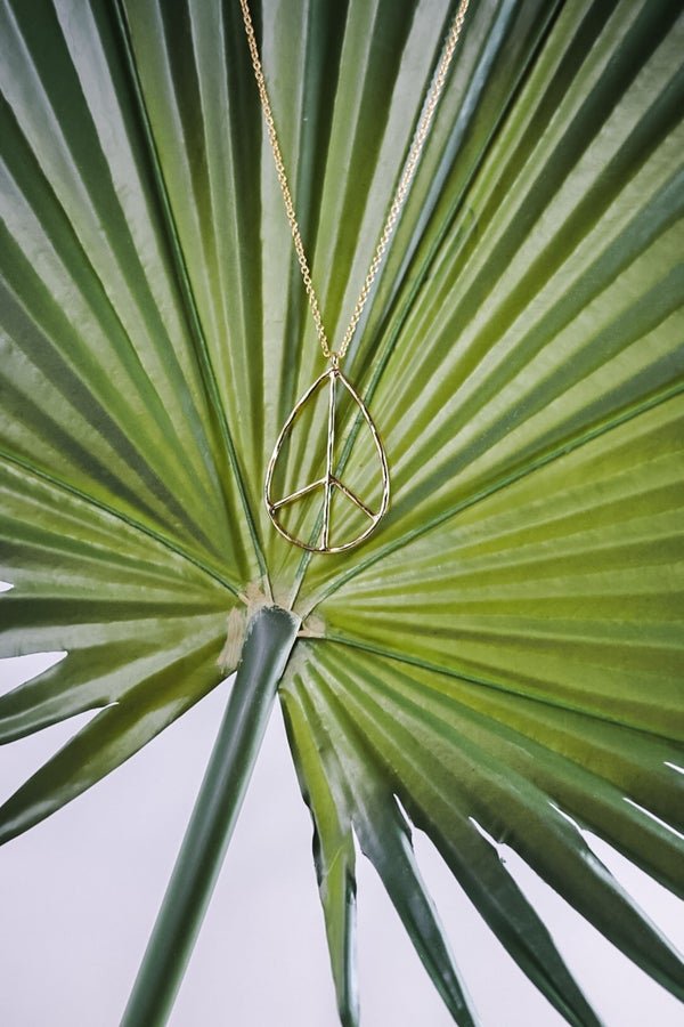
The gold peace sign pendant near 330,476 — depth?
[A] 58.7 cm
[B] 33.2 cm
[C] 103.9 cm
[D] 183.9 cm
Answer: B
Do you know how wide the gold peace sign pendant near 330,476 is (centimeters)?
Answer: 2.8 cm
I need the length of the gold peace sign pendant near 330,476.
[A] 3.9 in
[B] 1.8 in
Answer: B
